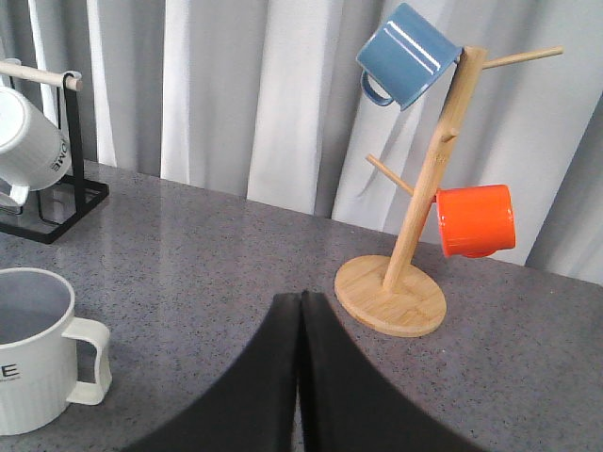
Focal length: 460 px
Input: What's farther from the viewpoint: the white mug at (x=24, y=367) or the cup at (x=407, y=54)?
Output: cup
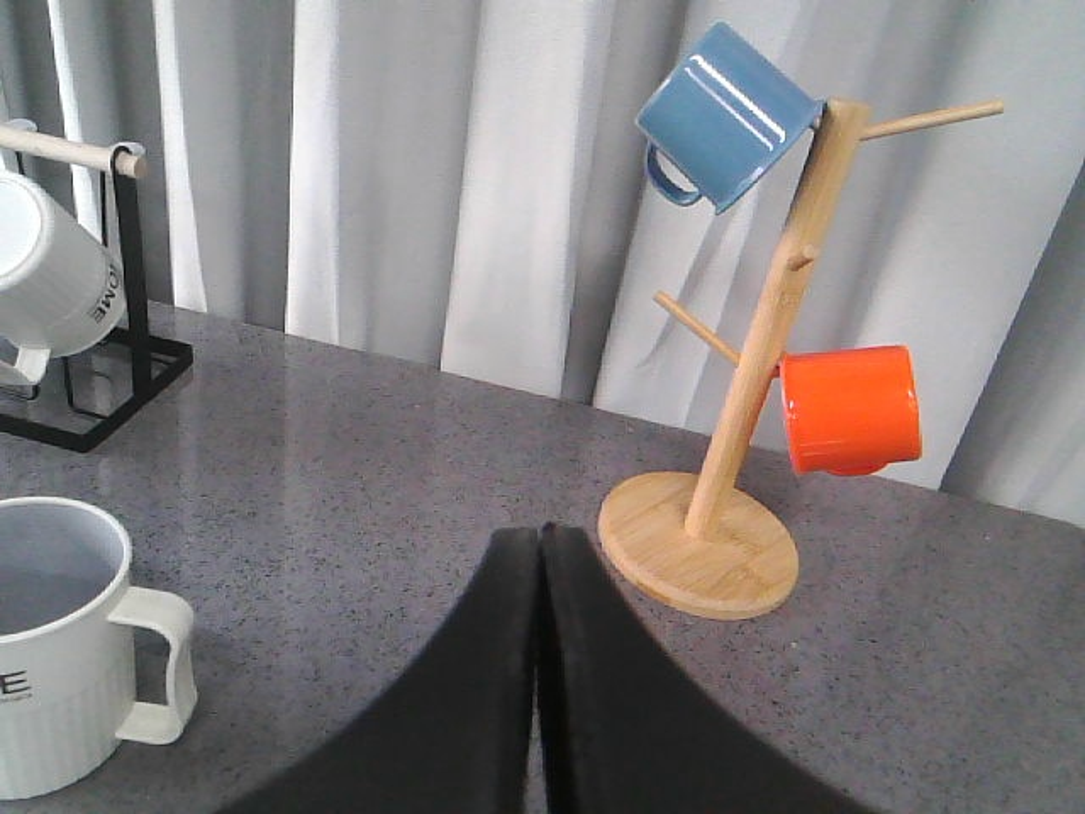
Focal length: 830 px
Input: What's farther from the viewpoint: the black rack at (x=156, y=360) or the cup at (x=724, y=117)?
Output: black rack
